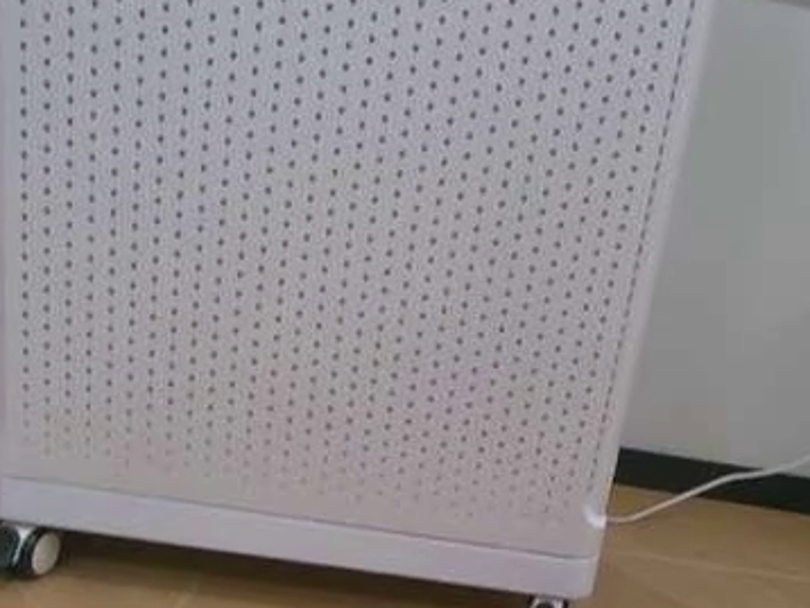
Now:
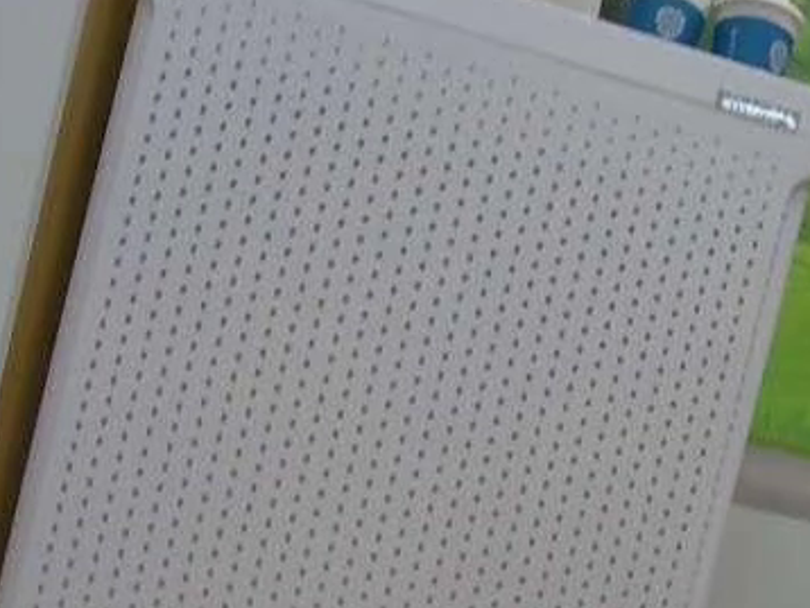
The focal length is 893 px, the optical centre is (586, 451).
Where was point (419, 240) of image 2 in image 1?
out of view
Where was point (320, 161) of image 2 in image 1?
out of view
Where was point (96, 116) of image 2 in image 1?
out of view
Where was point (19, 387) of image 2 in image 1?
out of view
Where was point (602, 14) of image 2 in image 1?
out of view
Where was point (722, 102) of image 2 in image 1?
out of view
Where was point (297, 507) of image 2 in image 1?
out of view
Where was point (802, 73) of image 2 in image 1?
out of view
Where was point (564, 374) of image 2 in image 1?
out of view
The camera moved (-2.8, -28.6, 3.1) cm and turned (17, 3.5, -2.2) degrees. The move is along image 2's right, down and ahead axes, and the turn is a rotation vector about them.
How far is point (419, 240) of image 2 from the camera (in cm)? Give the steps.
Match in image 1: out of view, so can't triangulate
Estimated depth ≈ 68.7 cm
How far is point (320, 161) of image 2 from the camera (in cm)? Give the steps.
Match in image 1: out of view, so can't triangulate
Estimated depth ≈ 67.3 cm
